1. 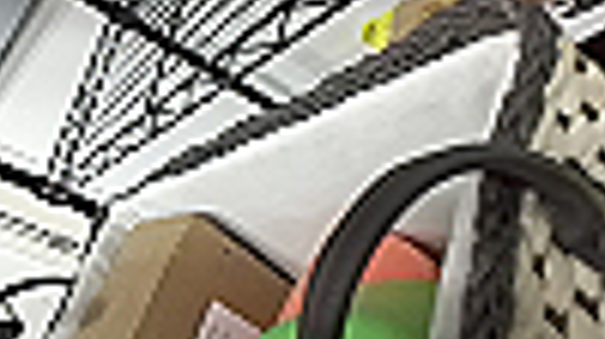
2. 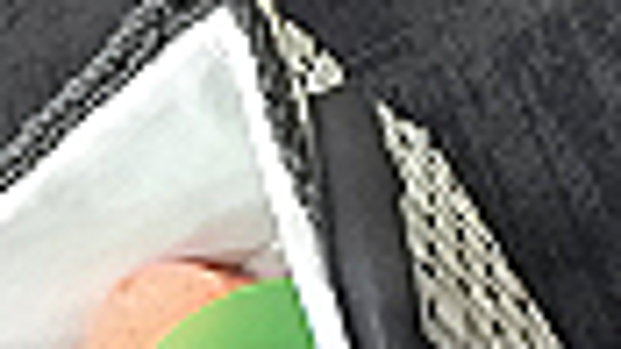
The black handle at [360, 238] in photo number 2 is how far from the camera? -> 0.15 m
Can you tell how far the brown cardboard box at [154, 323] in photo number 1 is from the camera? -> 0.35 m
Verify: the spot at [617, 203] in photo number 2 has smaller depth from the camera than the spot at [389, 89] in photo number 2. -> yes
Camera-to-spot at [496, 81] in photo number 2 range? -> 0.33 m
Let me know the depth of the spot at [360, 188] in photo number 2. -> 0.16 m
